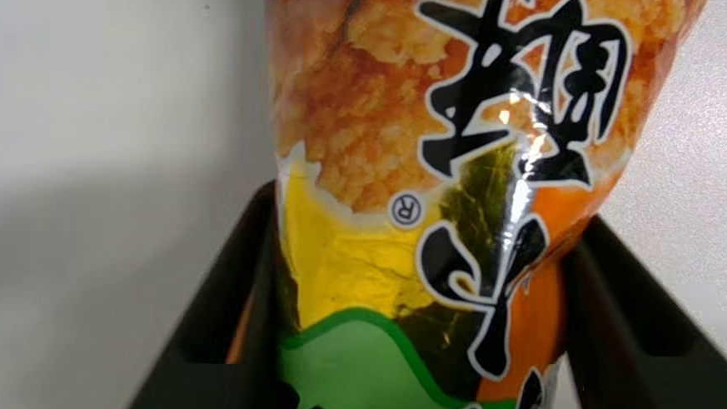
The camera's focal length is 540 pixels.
[request] Is the cookie at column 436, row 120 in front of the spot at column 122, row 98, as seen from the camera? Answer yes or no.
[reply] yes
[request] How far does the camera sit from the spot at column 567, row 32? No need to be exact.
[reply] 3 inches
[request] Camera distance of the spot at column 296, row 22? No need to be exact.
[reply] 4 inches
[request] the depth at the spot at column 460, row 56? No need to be exact.
[reply] 3 inches
[request] The spot at column 37, row 63 further away than the spot at column 355, row 318? Answer yes or no.
[reply] yes
[request] Measure the spot at column 122, row 98 to the cookie at column 436, row 120, straight line. No need to be exact.
[reply] 4 inches
[request] So how far is the spot at column 296, row 22 from the spot at column 460, row 56? No need to be exact.
[reply] 1 inch
